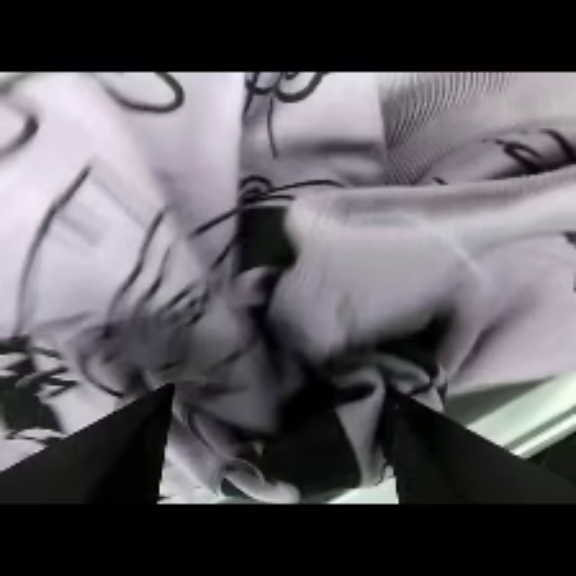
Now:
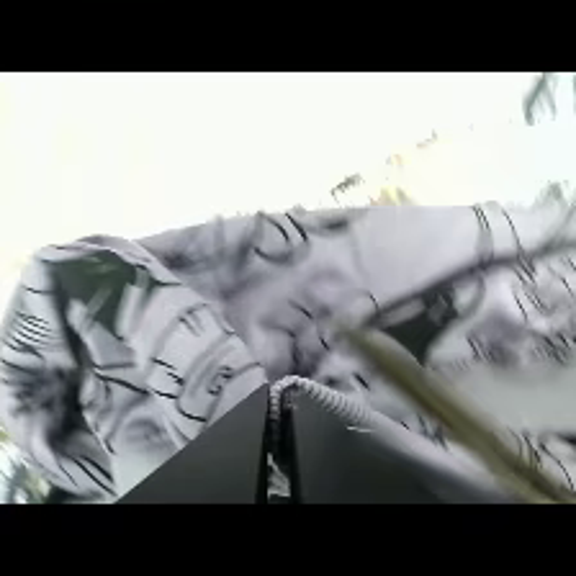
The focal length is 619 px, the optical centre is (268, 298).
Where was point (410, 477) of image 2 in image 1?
on the gripper
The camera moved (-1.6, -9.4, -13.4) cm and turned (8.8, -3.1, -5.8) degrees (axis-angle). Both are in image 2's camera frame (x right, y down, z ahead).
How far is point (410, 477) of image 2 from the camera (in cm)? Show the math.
Match in image 1: it moves with the camera, so can't triangulate
Depth by eye ~ 11.1 cm
